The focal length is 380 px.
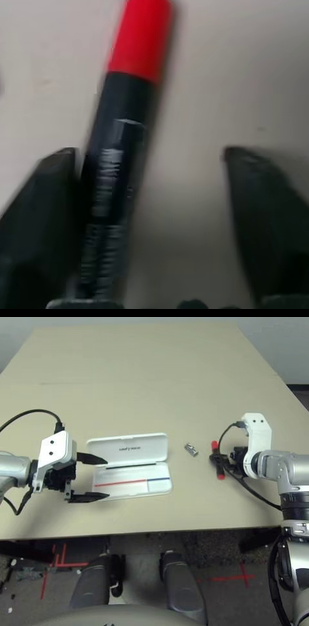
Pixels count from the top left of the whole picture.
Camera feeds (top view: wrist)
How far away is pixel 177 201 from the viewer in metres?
0.123

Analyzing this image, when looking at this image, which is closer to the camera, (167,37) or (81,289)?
(81,289)

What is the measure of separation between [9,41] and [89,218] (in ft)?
0.246

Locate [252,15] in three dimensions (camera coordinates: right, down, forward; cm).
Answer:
(3.2, -4.6, 12.7)

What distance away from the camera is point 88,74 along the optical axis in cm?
13.1

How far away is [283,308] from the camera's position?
64 mm

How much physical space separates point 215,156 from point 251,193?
0.029 metres

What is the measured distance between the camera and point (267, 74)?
124mm

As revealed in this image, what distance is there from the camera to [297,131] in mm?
121

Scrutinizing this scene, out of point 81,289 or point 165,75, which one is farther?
point 165,75

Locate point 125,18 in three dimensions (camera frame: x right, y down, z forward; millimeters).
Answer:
(-10, -46, 125)

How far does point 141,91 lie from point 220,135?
2.9 centimetres

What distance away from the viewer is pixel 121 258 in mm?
116

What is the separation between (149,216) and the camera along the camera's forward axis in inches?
4.89

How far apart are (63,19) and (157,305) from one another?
0.104 m

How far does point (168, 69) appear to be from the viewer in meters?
0.128

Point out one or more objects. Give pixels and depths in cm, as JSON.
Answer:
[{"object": "red marker", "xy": [122, 140], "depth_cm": 11.7}]
